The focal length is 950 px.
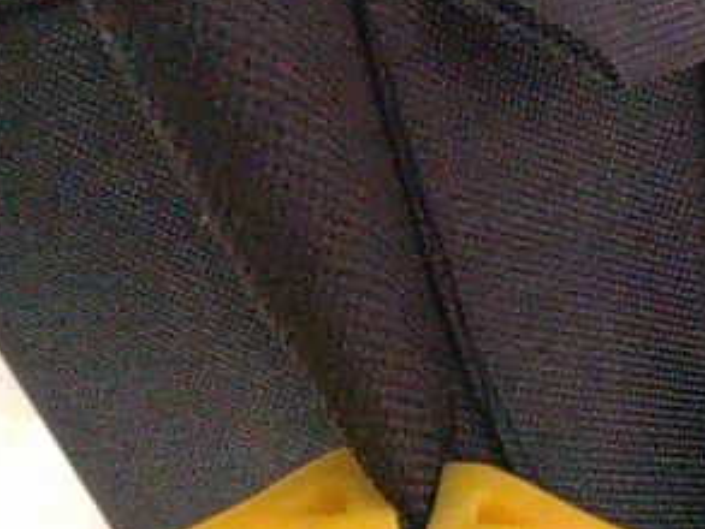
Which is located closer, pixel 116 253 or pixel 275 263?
pixel 275 263

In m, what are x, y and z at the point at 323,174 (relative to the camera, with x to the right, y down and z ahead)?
(-0.002, -0.008, 0.079)

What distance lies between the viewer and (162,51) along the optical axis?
7.8 cm

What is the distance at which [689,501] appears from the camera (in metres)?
0.109

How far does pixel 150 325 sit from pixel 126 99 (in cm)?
2.9

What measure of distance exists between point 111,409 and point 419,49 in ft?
0.215

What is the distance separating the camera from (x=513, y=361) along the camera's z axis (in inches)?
3.81

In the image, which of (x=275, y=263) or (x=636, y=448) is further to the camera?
(x=636, y=448)

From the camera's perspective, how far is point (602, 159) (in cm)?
10.3

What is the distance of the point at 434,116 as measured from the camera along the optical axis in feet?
0.301

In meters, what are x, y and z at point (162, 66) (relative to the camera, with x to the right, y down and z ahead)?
(-0.016, -0.017, 0.078)

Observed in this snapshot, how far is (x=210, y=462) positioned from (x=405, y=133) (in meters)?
0.053

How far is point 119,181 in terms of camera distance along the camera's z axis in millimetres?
106

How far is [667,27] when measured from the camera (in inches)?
4.04

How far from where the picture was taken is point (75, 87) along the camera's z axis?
0.102m

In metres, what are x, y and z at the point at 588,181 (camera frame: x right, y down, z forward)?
(0.026, -0.009, 0.102)

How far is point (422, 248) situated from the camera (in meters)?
0.091

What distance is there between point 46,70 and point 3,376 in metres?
0.089
